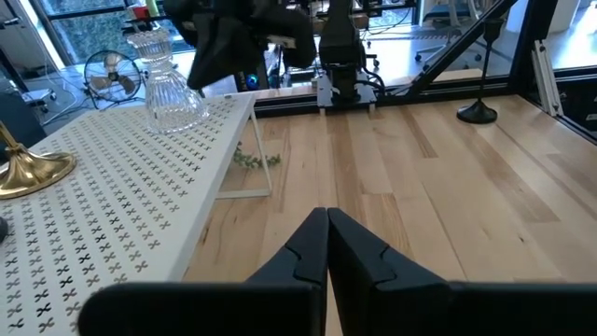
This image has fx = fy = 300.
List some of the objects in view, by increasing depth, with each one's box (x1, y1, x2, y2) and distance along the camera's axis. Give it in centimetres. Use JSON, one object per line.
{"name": "white perforated metal shelf", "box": [0, 94, 255, 336], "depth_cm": 21.9}
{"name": "gold metal base", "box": [0, 122, 76, 200], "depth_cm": 25.2}
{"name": "green leafy vine", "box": [233, 142, 281, 169], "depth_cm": 53.7}
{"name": "black microphone stand", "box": [457, 19, 504, 124], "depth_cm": 56.9}
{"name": "black electric fan", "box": [84, 50, 143, 108], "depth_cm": 359.9}

